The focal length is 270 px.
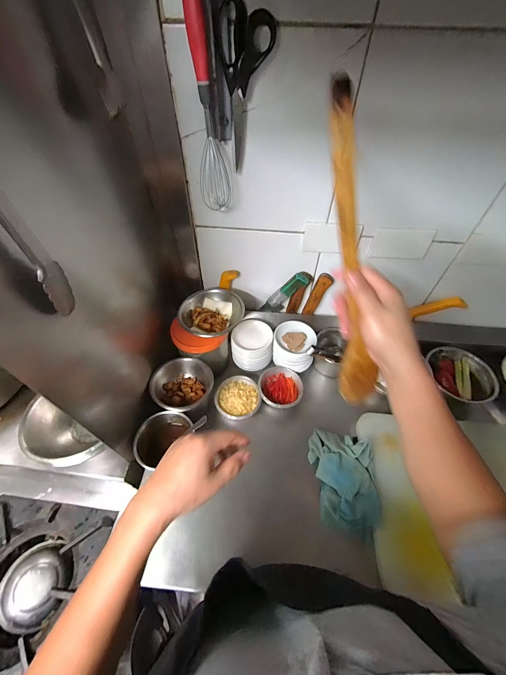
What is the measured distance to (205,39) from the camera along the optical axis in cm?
36.5

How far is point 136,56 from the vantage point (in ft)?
1.273

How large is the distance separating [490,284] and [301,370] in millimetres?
519

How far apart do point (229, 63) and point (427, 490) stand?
25.86 inches

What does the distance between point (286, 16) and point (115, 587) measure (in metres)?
0.723

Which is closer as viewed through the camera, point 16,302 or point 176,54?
point 16,302

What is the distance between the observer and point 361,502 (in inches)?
20.72

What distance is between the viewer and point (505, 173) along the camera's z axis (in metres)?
0.491

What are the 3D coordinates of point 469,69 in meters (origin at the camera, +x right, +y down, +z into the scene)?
(0.383, -0.474, 0.473)

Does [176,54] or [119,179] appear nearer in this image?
[176,54]

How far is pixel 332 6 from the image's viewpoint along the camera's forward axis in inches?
14.15

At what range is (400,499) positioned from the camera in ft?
1.658

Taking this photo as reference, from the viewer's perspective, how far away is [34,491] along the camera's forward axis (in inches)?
25.92

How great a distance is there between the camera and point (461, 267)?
0.641m

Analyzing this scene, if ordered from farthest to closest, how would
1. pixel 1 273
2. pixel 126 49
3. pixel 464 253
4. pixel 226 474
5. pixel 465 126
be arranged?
pixel 464 253 → pixel 465 126 → pixel 126 49 → pixel 226 474 → pixel 1 273

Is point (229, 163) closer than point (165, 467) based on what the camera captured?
No

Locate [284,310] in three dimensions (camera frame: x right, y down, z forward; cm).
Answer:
(9.3, -7.8, 78.6)

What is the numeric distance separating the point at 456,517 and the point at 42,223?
79.8 centimetres

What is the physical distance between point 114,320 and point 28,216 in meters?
0.264

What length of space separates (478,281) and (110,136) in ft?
2.835

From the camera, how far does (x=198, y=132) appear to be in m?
0.473

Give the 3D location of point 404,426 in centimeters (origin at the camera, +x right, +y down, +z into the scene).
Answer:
(19.8, 11.6, 35.0)

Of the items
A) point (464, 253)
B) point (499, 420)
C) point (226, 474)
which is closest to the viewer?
point (226, 474)
